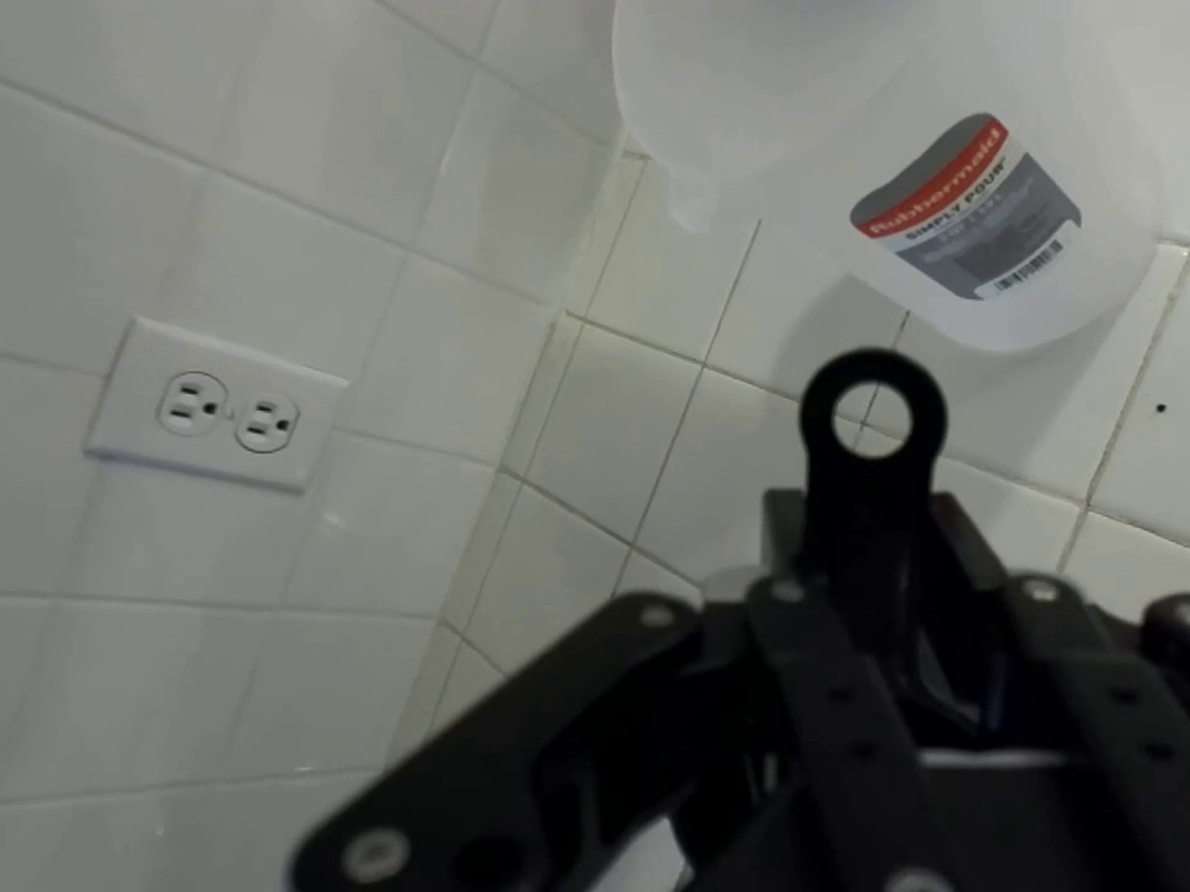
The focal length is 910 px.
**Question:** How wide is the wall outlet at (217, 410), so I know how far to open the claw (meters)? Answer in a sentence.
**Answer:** The real width of the wall outlet at (217, 410) is roughly 0.070 m.

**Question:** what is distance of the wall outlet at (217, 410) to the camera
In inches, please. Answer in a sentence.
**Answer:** Measured from the camera, the wall outlet at (217, 410) is 18.6 in away.

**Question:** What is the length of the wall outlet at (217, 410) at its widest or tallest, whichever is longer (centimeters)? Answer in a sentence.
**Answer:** The true length of the wall outlet at (217, 410), not its pixel size, is 11.2 cm.

